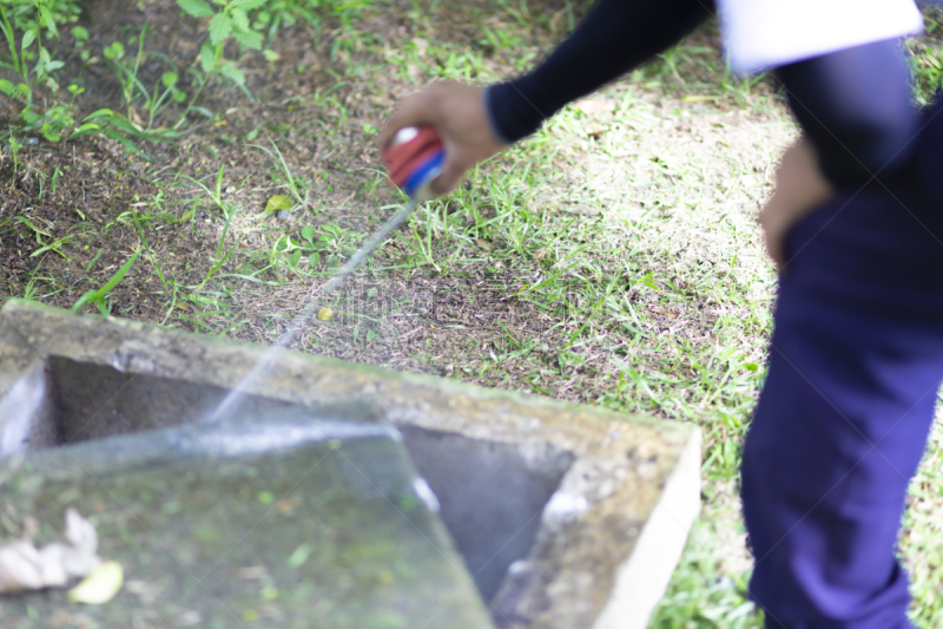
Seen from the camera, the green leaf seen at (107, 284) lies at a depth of 1.61 m.
